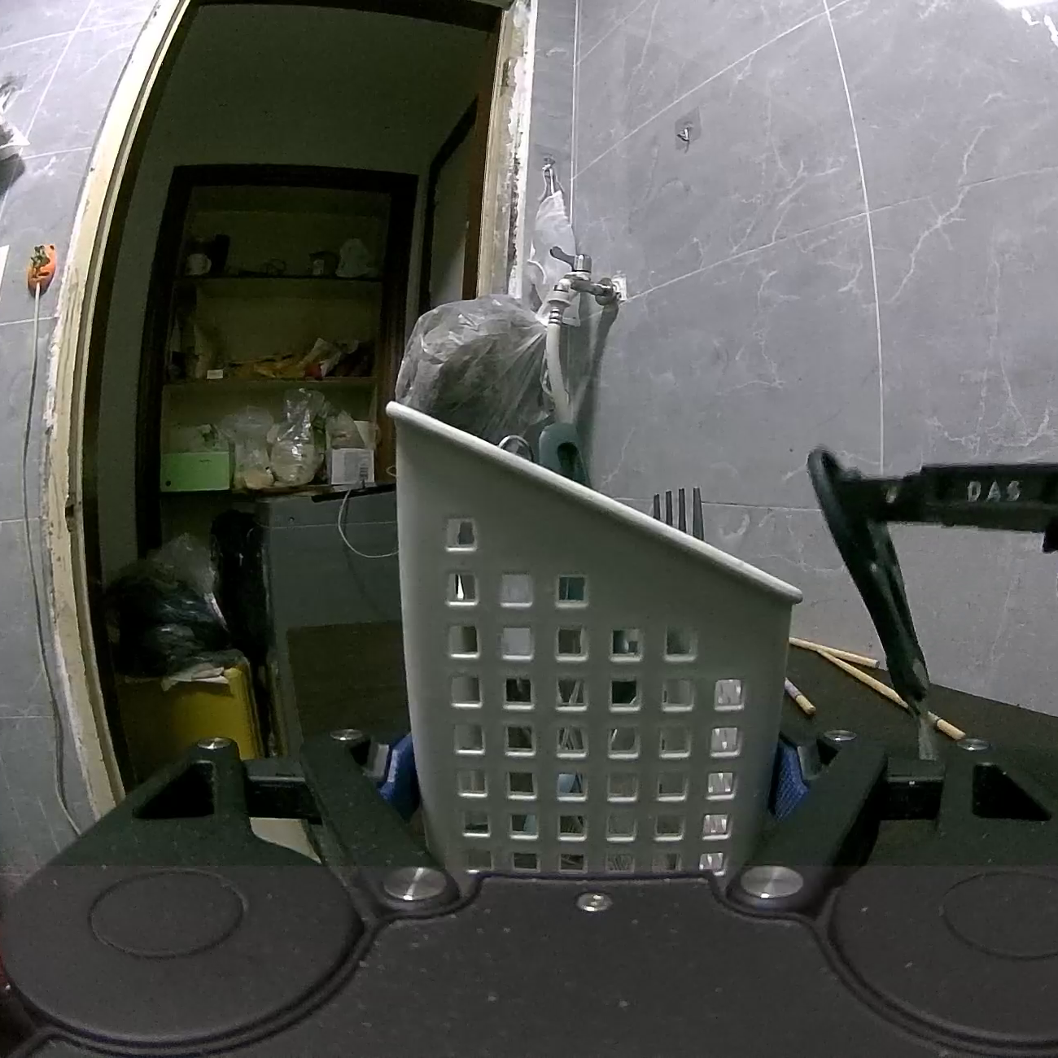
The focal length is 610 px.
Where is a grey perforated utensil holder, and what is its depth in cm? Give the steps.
Pixel: (588, 652)
Edge pixels: (404, 636), (786, 639)
Size in the image = √((786 - 404)² + (639 - 636)²) = 382 px
True size ≈ 6.7 cm
Distance from the camera = focal length × true size / size in the image = 610 × 6.7 / 382 = 10.7 cm
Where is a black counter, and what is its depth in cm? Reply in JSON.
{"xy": [1012, 717], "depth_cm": 38.2}
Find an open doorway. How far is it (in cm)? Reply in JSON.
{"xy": [295, 326], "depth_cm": 185.8}
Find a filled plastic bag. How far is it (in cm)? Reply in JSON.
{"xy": [474, 359], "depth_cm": 75.3}
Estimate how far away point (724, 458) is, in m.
0.707
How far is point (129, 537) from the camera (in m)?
1.588
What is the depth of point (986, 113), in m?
0.343
